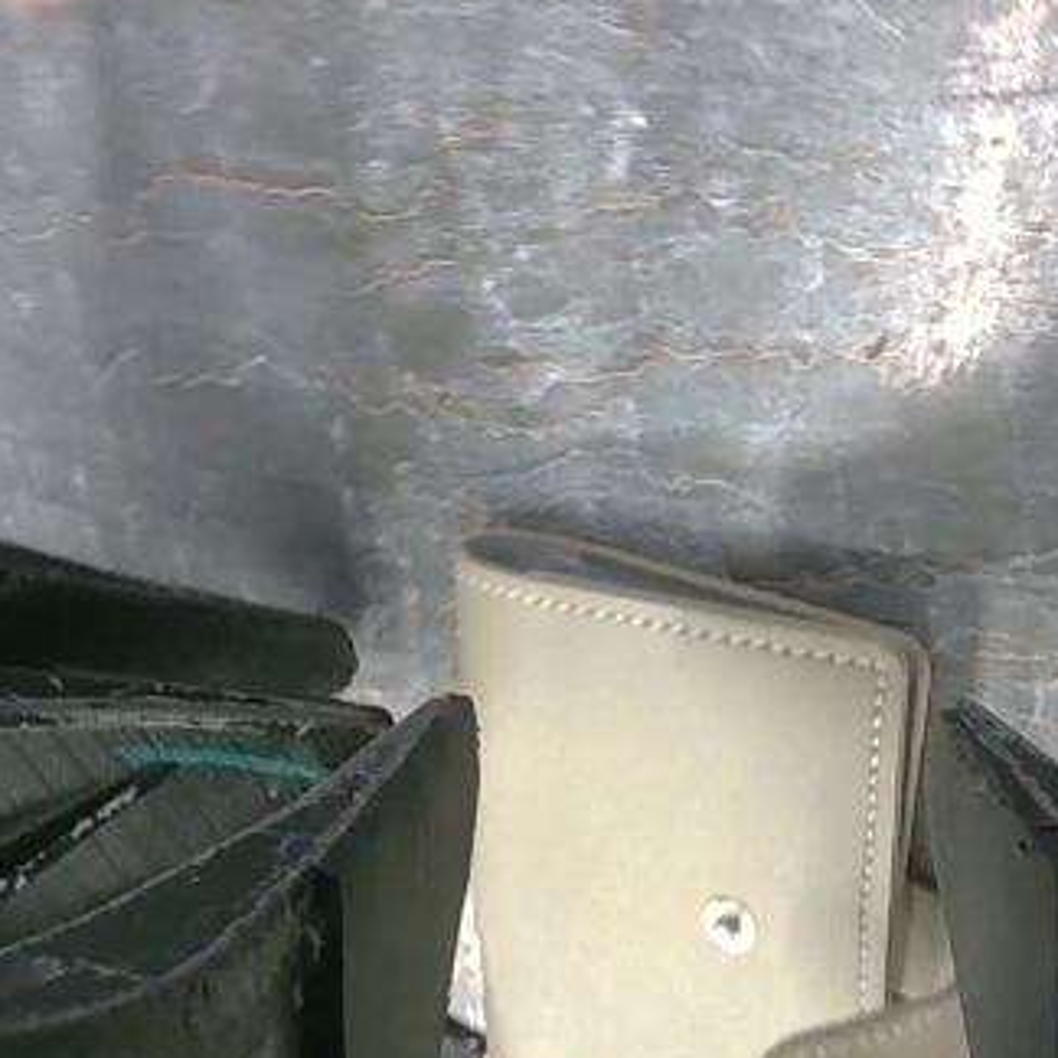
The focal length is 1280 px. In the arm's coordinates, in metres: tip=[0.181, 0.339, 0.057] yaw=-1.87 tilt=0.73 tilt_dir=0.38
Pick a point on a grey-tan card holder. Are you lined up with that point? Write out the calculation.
Grey-tan card holder: pixel (716, 974)
Spot straight below the gripper: (795, 653)
Error right in the image ~ -0.013 m
Error up in the image ~ -0.056 m
Image right, in the arm's axes = (cos(yaw), sin(yaw)) = (cos(-1.87), sin(-1.87)) = (-0.295, -0.956)
Image up, in the arm's axes = (-sin(yaw), cos(yaw)) = (0.956, -0.295)
Move = error right * image right + error up * image up = -0.013 * (-0.295, -0.956) + (-0.056) * (0.956, -0.295) = (-0.050, 0.029) m
Target = tip + move = (0.181, 0.339) + (-0.050, 0.029) = (0.131, 0.368) m
Distance to move = sqrt((-0.050)**2 + 0.029**2) = 0.058 m
Lined up (within 0.02 m)? 0.058 >= 0.02, so no
